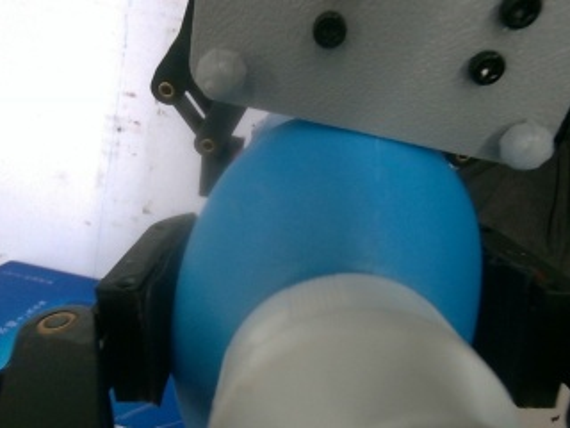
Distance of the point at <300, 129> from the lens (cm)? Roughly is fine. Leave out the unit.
8
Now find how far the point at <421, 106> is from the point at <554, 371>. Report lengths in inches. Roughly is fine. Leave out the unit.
2
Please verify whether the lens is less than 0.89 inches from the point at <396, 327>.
No.
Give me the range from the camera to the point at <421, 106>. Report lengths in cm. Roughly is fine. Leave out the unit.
8
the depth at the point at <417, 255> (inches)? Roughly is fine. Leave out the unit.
3
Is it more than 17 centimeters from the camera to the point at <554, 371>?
No.
